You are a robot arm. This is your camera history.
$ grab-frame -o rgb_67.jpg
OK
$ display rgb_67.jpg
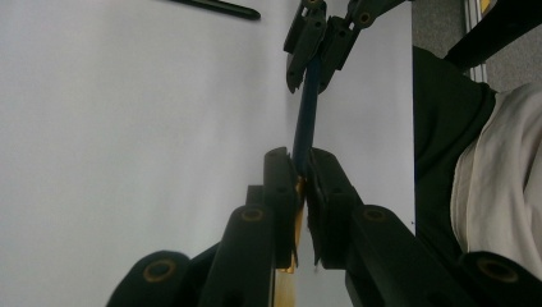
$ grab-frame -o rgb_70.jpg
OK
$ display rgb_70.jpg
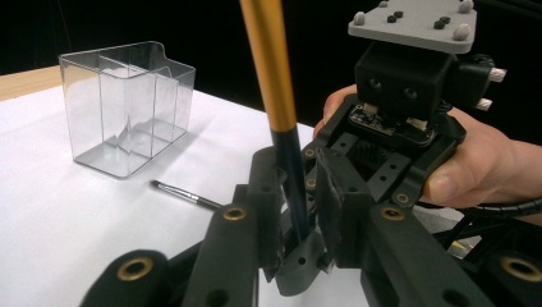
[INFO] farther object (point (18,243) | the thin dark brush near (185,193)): The thin dark brush near (185,193).
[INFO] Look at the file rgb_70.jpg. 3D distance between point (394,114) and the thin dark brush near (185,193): 19.5 centimeters.
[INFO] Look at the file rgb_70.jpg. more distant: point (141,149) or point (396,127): Point (141,149).
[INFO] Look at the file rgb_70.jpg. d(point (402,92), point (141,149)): 23.6 centimeters.
